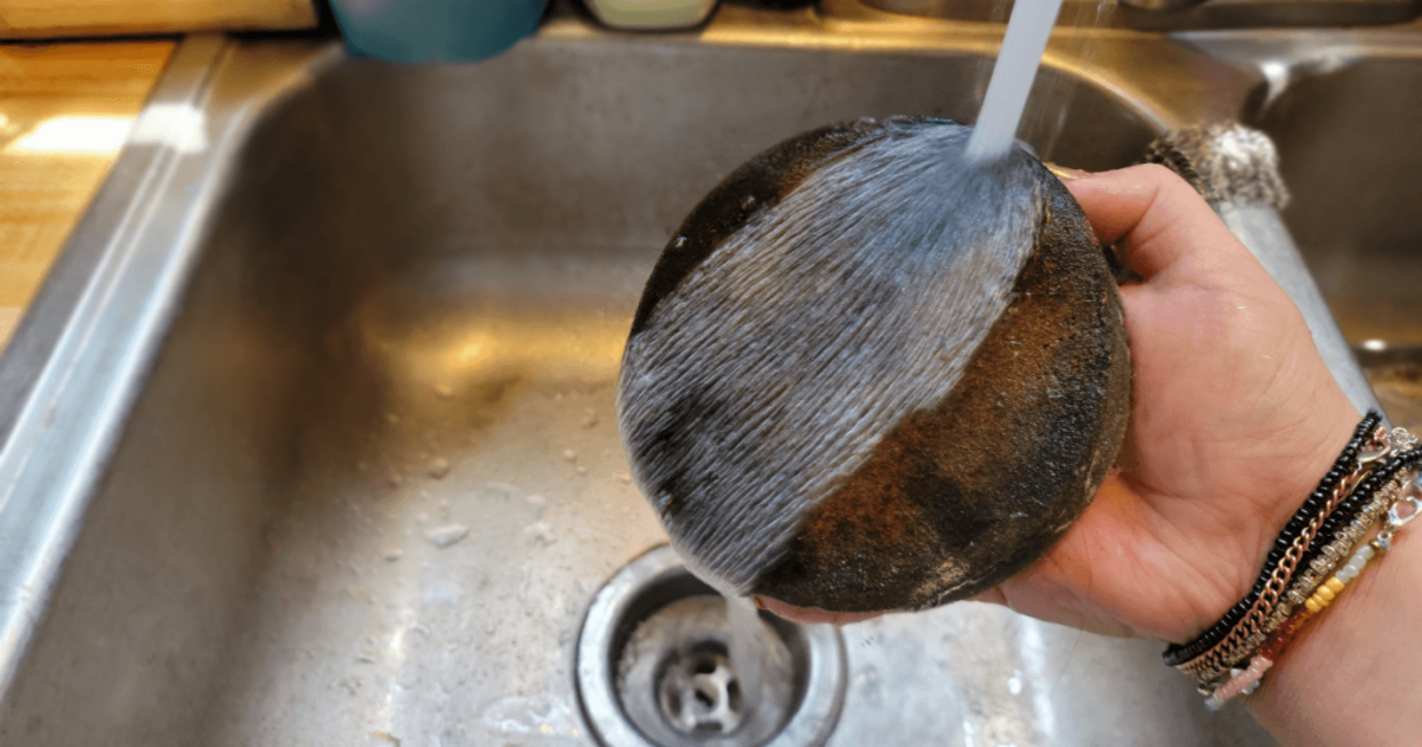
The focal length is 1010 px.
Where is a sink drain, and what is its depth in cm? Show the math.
Position in the image: (695, 668)
Edges: (581, 636), (839, 704)
Size in pixels = √((839 - 581)² + (704 - 636)²) = 267 px
Real size ≈ 11.2 cm
Distance = focal length × real size / size in pixels = 1010 × 11.2 / 267 = 42.4 cm
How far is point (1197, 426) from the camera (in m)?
0.331
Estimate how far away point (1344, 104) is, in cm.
45.3
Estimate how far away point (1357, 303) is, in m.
0.519
